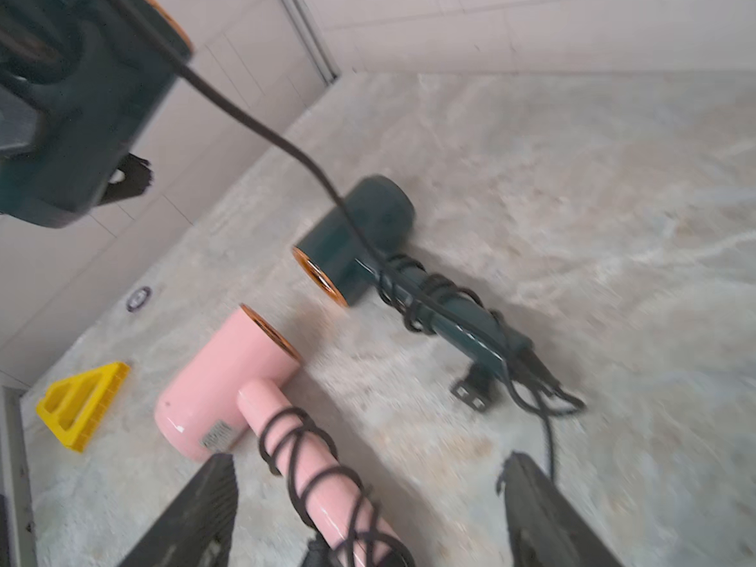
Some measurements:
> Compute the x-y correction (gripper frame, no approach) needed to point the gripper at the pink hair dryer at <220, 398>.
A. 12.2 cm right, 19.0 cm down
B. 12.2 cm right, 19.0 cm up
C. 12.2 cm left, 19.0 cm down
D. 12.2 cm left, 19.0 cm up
C
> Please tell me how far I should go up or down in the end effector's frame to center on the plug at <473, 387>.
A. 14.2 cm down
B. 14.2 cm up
A
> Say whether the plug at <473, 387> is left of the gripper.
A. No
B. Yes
A
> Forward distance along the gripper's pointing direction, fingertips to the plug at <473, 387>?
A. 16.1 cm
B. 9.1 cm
A
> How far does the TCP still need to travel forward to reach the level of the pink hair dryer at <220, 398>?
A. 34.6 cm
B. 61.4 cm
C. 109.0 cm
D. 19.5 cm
D
